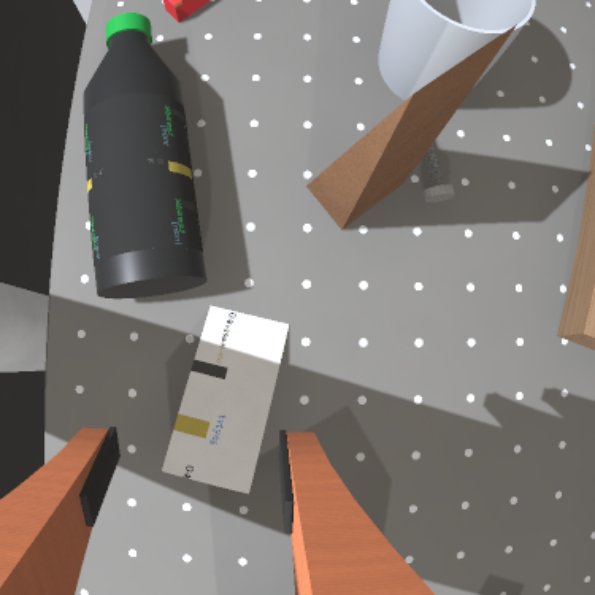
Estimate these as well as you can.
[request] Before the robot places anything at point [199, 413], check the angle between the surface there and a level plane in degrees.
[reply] About 20°
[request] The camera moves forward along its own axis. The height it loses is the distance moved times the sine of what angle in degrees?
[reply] About 83°
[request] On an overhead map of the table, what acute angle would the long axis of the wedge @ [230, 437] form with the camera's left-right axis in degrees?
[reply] About 77°
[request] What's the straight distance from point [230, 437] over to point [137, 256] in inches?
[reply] About 4 inches
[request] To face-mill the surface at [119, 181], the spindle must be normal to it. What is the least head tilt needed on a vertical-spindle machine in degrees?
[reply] About 8°
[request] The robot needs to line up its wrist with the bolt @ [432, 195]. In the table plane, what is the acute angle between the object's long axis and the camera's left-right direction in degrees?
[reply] About 81°
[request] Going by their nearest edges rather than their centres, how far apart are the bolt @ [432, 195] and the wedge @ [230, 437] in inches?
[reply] About 4 inches
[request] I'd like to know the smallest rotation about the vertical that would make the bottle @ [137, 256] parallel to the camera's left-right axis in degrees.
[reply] About 80°
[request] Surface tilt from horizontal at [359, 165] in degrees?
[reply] About 90°
